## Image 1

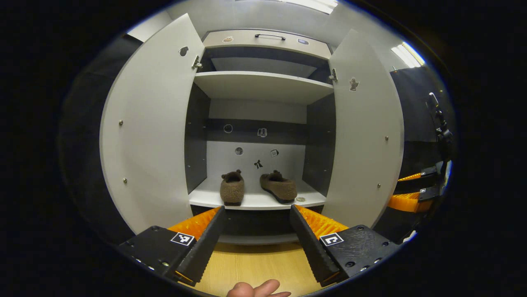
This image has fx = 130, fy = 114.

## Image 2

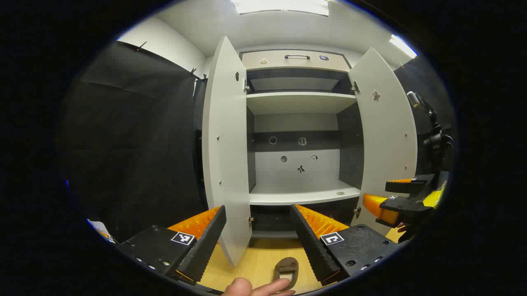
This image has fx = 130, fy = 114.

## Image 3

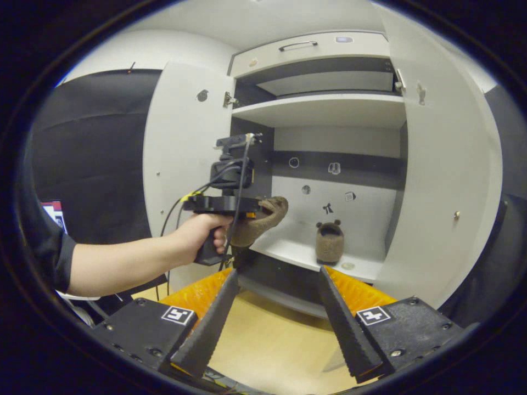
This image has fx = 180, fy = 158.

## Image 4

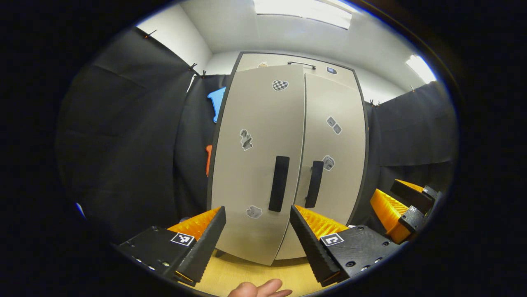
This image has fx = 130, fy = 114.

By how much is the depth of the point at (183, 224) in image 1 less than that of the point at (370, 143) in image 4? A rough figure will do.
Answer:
71 cm
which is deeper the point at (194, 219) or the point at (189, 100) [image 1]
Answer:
the point at (189, 100)
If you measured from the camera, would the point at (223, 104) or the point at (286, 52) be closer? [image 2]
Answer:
the point at (223, 104)
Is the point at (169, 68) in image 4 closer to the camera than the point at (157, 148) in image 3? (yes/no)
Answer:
no
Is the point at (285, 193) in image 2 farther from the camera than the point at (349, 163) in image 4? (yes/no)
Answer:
yes
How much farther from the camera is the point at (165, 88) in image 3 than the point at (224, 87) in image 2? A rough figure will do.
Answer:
5 cm
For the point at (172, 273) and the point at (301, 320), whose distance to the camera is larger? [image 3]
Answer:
the point at (301, 320)
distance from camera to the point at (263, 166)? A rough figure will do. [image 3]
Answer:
~69 cm
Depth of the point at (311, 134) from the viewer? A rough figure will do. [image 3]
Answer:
~62 cm
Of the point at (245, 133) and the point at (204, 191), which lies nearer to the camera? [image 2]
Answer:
the point at (245, 133)
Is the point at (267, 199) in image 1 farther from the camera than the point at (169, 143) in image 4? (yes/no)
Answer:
no
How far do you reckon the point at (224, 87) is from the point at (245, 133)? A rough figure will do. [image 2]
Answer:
~20 cm
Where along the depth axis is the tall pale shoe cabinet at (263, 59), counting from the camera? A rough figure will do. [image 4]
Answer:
~40 cm
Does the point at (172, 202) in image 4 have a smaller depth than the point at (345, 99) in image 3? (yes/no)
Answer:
no
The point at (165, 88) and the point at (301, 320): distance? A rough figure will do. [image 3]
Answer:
~88 cm
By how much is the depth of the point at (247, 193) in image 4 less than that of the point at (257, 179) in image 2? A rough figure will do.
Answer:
36 cm
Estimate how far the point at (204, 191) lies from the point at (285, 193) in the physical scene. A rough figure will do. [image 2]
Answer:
~71 cm
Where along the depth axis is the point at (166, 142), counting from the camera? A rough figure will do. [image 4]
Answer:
~67 cm
